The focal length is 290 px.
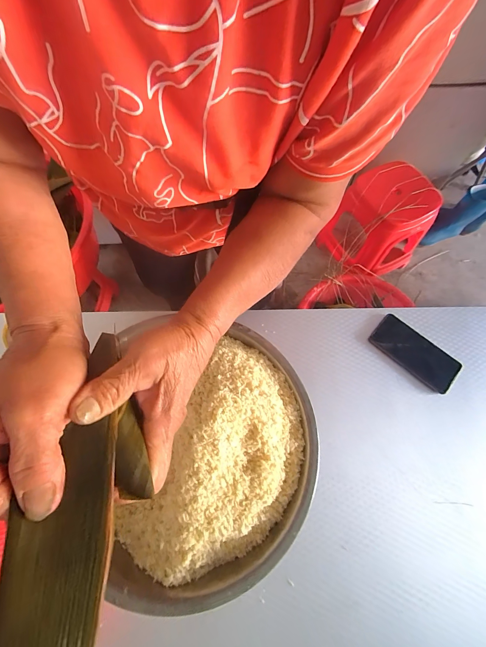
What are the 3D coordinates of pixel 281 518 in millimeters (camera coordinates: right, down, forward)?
(52, 268, 400)

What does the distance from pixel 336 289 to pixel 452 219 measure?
2.120ft

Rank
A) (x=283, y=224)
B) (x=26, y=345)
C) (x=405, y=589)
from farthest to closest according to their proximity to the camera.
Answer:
(x=405, y=589)
(x=283, y=224)
(x=26, y=345)

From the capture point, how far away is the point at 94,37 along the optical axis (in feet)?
0.47

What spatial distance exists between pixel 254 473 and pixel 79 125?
0.41m

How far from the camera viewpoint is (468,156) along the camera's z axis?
47.53 inches

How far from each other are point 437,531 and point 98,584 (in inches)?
22.16

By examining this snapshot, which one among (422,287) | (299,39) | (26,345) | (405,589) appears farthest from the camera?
(422,287)

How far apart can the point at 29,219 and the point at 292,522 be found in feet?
1.46

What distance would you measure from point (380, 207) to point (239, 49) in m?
0.94

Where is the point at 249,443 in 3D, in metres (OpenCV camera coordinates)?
(0.008, 0.163, 0.395)

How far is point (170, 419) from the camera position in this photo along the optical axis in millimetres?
201

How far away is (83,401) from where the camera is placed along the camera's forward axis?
0.17m

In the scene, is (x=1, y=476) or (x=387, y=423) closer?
(x=1, y=476)

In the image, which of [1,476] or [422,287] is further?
[422,287]

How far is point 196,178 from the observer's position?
236mm

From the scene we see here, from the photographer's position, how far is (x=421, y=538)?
0.48 metres

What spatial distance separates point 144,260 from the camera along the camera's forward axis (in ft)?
2.00

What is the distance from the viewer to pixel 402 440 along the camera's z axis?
525 millimetres

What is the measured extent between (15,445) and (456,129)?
141.0 cm

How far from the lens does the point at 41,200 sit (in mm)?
249

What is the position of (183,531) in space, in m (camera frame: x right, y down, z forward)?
(-0.075, 0.261, 0.366)

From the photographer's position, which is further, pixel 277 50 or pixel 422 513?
pixel 422 513
